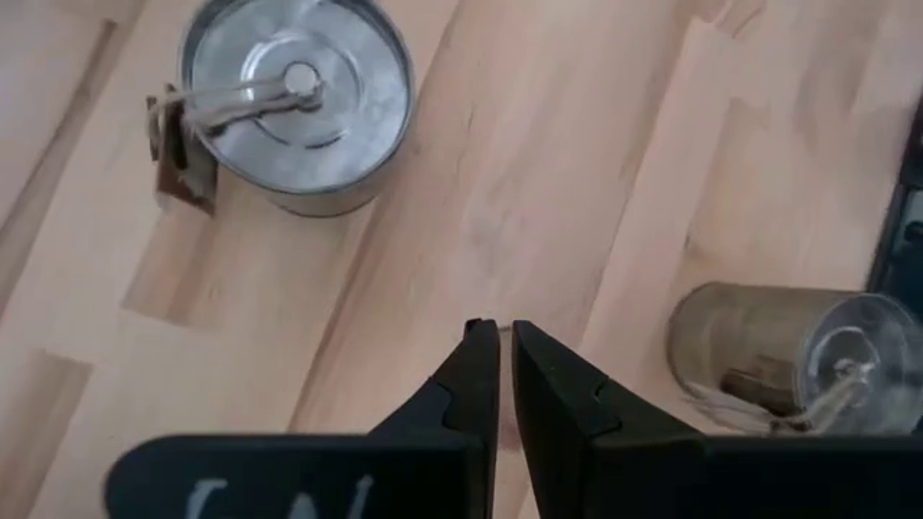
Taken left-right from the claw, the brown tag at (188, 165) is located 10.4cm left.
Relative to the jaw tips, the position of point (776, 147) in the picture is higher.
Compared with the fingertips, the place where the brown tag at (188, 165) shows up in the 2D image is higher.
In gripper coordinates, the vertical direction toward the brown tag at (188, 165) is up.
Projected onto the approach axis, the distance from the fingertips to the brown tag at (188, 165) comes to 6.2cm.
